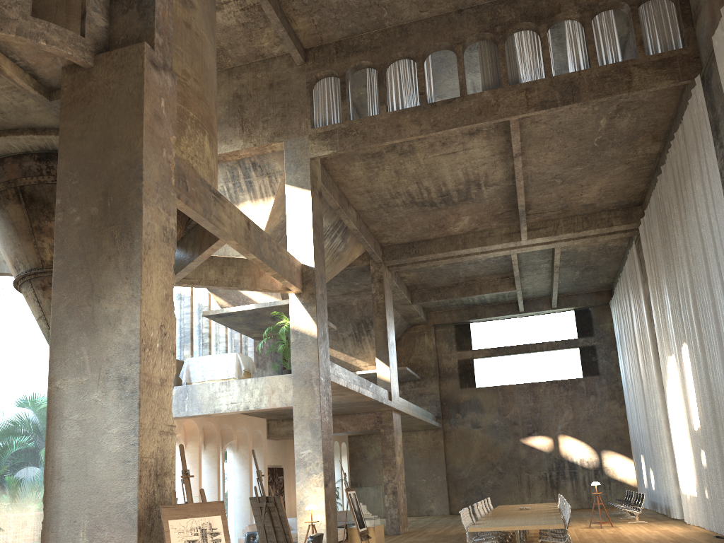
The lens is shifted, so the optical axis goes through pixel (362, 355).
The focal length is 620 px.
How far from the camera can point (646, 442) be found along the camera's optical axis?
21647mm

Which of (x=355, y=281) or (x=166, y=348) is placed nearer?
(x=166, y=348)

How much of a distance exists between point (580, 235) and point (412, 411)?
26.5ft

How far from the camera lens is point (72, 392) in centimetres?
622

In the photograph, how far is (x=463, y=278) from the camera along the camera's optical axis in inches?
973

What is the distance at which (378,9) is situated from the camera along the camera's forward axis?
13.4 metres

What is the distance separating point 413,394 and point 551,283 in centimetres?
800

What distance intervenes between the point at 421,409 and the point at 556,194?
419 inches

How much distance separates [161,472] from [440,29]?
38.2 feet

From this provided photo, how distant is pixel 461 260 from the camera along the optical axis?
2108cm

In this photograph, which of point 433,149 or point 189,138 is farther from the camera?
point 433,149

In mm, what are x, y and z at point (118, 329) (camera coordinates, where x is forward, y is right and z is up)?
(6200, -2430, 256)

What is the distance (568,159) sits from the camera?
15765mm

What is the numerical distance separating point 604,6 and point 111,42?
403 inches

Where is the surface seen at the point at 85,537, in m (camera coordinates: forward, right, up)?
(5.88, -2.61, -1.72)

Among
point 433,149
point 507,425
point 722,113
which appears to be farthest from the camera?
point 507,425

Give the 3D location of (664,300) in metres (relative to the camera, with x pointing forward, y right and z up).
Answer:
(16.42, 8.01, 1.46)

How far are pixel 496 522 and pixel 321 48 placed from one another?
11090 millimetres

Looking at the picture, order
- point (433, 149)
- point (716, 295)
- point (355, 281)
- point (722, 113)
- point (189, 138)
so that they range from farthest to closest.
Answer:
point (355, 281) → point (433, 149) → point (716, 295) → point (722, 113) → point (189, 138)

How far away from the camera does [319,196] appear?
14211 millimetres

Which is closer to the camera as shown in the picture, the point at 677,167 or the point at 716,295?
the point at 716,295

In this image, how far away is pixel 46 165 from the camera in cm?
860

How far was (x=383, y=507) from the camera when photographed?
1123 inches
